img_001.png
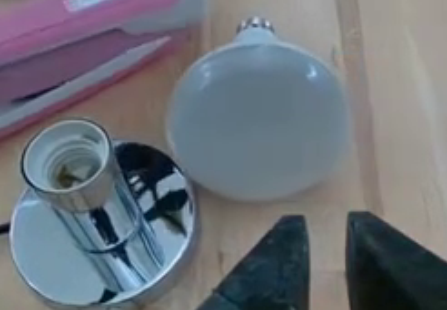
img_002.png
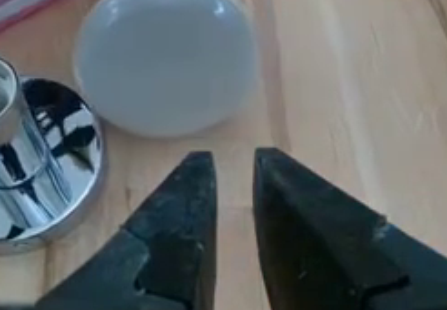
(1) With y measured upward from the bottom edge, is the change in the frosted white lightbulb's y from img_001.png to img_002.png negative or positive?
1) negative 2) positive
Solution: 2
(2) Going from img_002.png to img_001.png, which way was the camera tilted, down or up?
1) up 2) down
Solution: 1
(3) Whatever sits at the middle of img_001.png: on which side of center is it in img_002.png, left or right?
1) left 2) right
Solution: 1
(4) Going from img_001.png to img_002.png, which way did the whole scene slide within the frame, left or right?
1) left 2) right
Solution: 1
